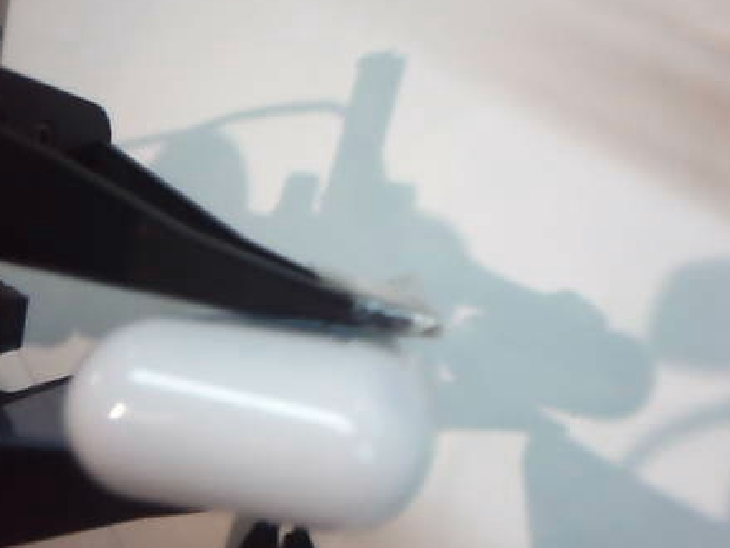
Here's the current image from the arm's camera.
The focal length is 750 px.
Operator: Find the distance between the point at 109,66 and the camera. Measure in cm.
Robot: Roughly 36.2 cm.
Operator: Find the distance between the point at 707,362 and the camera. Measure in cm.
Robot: Roughly 18.1 cm.
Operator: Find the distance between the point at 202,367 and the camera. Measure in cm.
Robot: Roughly 8.4 cm.
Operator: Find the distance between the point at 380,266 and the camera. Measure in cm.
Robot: Roughly 24.1 cm.
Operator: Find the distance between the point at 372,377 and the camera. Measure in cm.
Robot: Roughly 8.4 cm.
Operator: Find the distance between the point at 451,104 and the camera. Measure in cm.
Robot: Roughly 24.3 cm.
